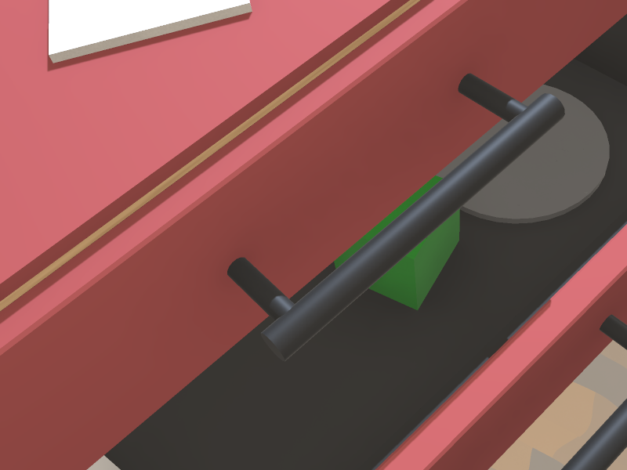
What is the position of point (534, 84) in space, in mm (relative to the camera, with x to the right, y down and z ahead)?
(91, -62, 308)

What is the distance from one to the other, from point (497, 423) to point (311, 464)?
3.52 inches

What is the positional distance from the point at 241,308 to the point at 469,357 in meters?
0.130

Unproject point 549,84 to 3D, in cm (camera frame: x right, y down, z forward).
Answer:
(13.4, -8.5, 42.5)

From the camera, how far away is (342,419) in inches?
13.00

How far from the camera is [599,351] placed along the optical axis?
1.076ft

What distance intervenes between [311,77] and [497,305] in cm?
13.6

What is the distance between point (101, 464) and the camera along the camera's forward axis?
11.93 inches

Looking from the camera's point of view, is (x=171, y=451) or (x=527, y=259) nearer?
(x=171, y=451)

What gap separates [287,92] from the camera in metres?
0.332

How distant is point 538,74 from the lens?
0.305 meters

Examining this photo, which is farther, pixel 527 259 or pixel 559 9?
pixel 527 259

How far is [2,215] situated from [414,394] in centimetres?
19.7

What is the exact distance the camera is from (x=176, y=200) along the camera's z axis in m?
0.209

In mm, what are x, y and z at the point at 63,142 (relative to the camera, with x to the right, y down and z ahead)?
(-73, -27, 219)

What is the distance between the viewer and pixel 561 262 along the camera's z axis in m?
0.359

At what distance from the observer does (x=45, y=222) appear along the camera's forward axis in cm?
20.2

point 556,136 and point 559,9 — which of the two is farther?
point 556,136

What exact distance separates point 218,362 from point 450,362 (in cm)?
10.9

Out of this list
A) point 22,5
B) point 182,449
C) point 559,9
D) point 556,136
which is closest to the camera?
point 22,5

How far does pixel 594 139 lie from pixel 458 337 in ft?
0.443

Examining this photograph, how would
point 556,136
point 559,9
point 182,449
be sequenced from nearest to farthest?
point 559,9, point 182,449, point 556,136

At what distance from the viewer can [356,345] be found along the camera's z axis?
1.148ft
